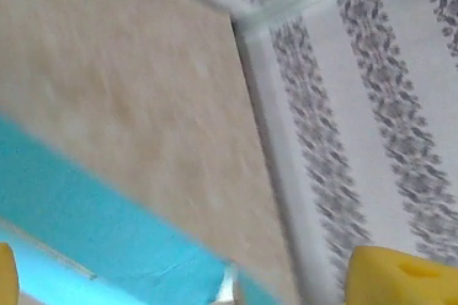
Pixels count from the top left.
When the blue paper box at pixel [56, 210] is dragged toward the photo's centre, which side of it trails, left or right?

left

Were the blue paper box at pixel [56, 210] exchanged with an item placed at the very middle of the picture, in which direction, right or left, would the item be carried?

left

